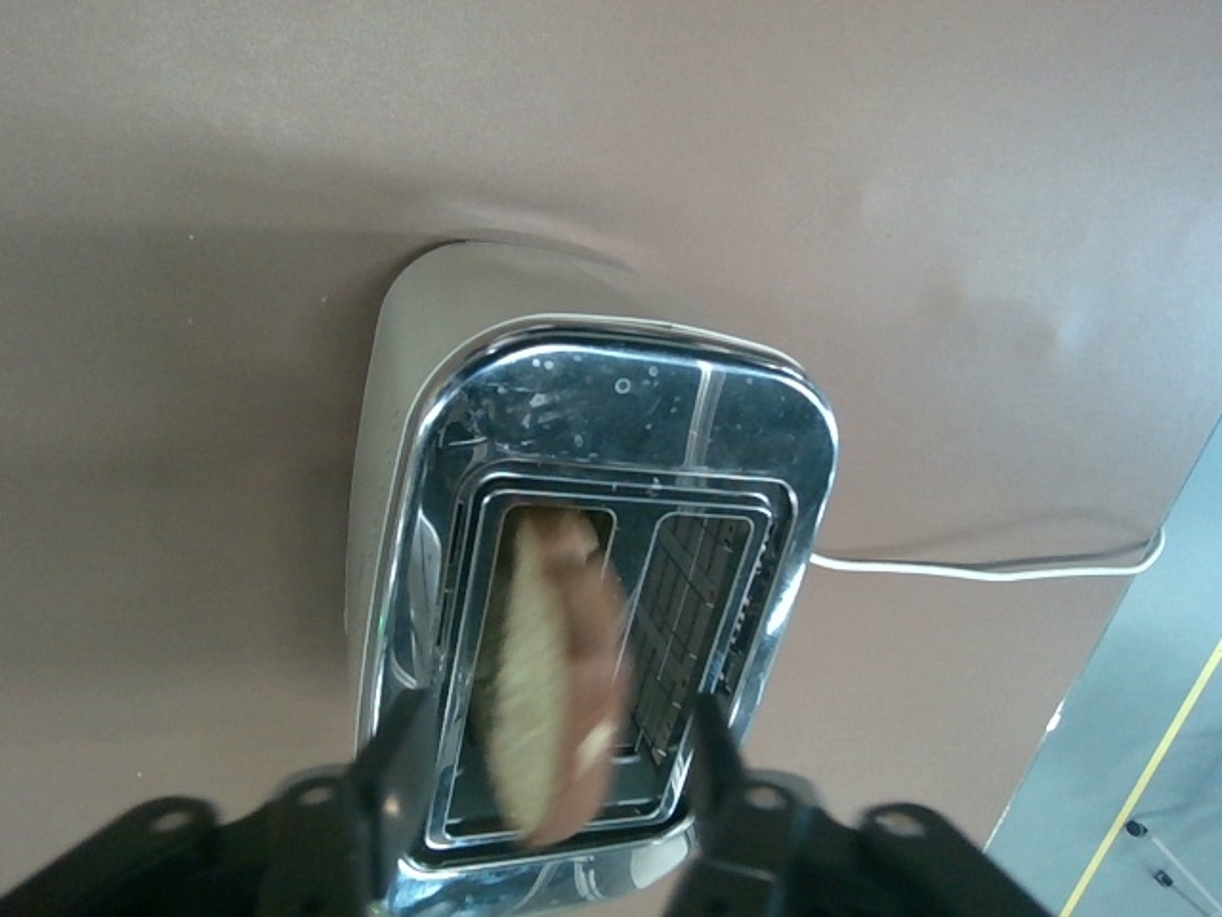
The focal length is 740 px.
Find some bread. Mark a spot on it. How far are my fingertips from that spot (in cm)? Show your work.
Where the fingertips would meet: at (567, 730), depth ~ 16.4 cm
Bread: at (545, 669), depth ~ 23.3 cm
Forward = object depth - fingertip depth = 23.3 - 16.4 = 6.9 cm
Right of the fingertips ~ -1.1 cm
Down from the fingertips ~ 0.6 cm
Distance = sqrt(forward**2 + right**2 + down**2) = sqrt(6.9**2 + (-1.1)**2 + 0.6**2) = 7.0 cm
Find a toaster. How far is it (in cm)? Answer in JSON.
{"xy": [743, 438], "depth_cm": 24.2}
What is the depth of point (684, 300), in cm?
41.5
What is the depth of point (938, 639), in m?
0.613
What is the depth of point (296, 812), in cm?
11.1
